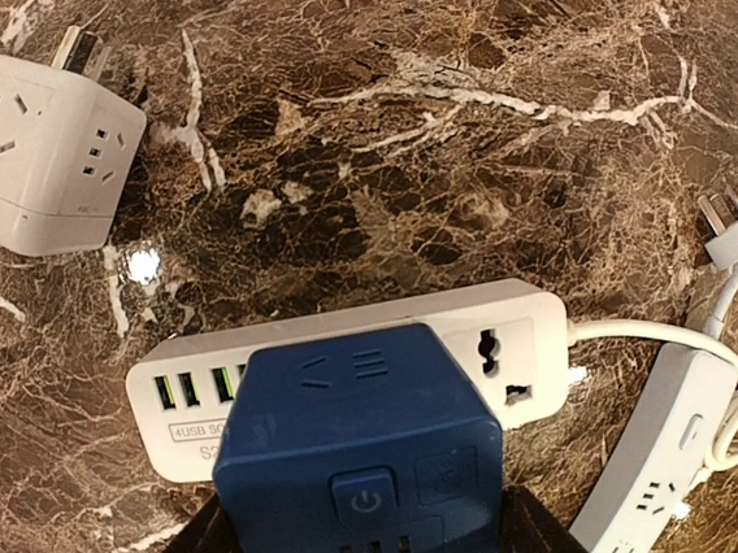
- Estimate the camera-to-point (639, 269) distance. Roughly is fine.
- Approx. 7 inches
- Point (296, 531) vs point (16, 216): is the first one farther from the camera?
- Nope
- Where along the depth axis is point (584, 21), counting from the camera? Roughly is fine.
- Approx. 7 inches
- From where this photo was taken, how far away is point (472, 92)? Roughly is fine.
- Approx. 7 inches
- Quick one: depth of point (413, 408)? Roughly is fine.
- Approx. 3 inches
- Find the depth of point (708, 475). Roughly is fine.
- Approx. 8 inches
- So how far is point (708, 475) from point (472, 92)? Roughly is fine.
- Approx. 10 inches
